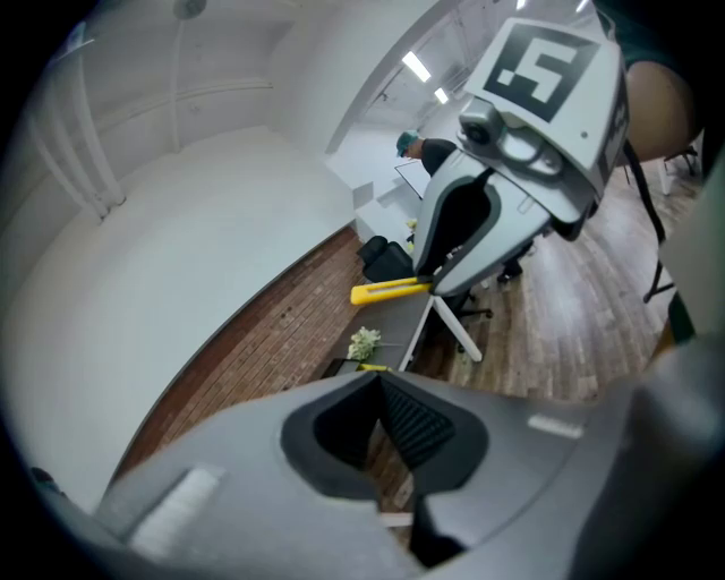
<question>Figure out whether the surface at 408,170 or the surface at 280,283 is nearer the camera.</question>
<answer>surface at 280,283</answer>
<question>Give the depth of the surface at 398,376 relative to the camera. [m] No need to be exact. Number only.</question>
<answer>0.1</answer>
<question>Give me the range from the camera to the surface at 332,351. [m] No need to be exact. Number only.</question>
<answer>1.2</answer>
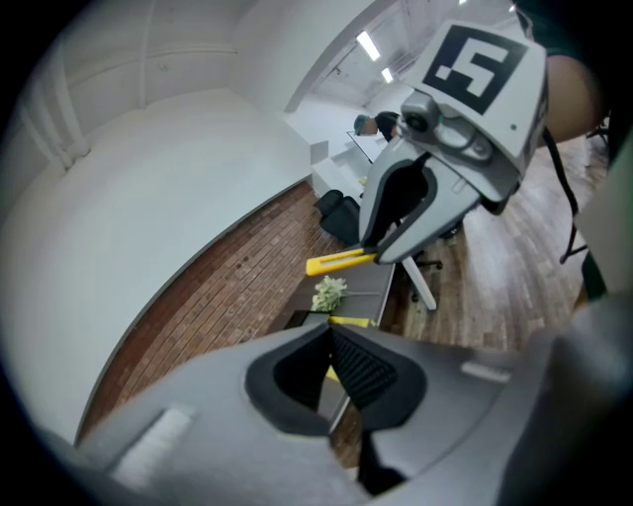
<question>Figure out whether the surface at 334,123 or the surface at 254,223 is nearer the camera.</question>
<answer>surface at 254,223</answer>
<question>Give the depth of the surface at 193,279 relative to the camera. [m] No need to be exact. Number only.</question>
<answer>0.8</answer>
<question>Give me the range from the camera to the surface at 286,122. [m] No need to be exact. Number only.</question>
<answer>1.2</answer>
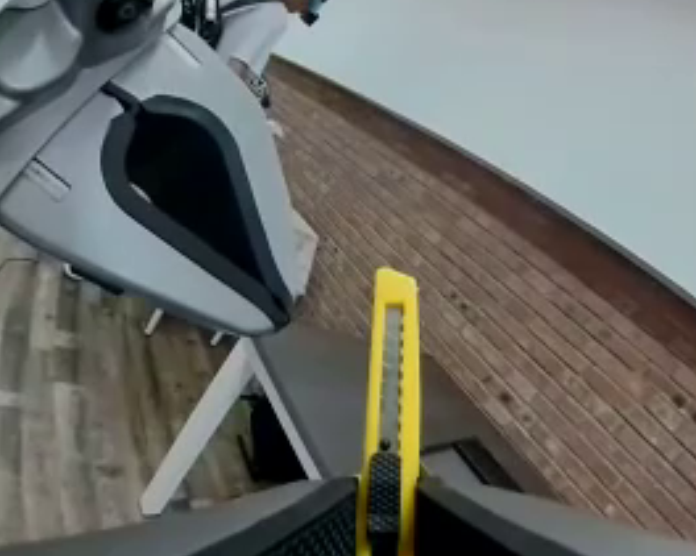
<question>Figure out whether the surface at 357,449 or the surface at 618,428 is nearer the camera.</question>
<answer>surface at 357,449</answer>
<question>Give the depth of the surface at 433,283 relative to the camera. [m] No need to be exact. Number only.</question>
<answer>1.6</answer>
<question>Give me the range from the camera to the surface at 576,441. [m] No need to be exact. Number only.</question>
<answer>1.0</answer>
